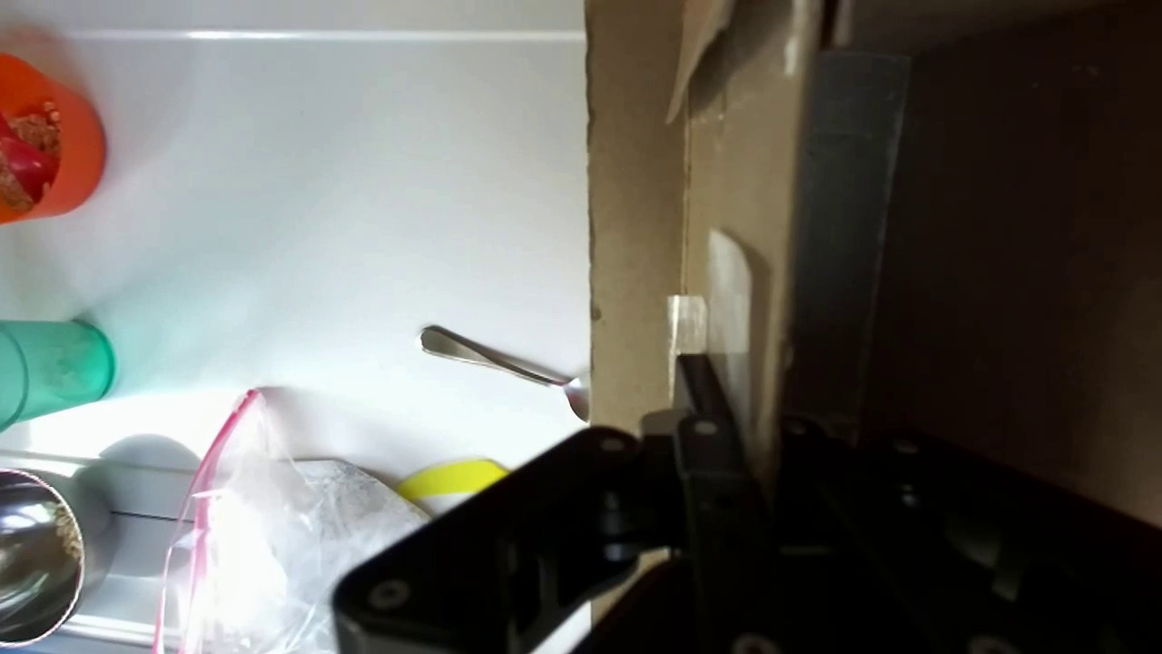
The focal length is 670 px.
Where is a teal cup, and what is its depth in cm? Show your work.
Position in the image: (59, 368)
Opposite edges: (57, 321), (58, 411)
Size in the image = sqrt((58 - 57)^2 + (411 - 321)^2) = 90 px
Real size ≈ 6.5 cm
Depth = focal length * real size / size in the image = 670 * 6.5 / 90 = 48.4 cm
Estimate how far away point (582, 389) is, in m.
0.46
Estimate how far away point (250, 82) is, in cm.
48.3
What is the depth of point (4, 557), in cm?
48.1
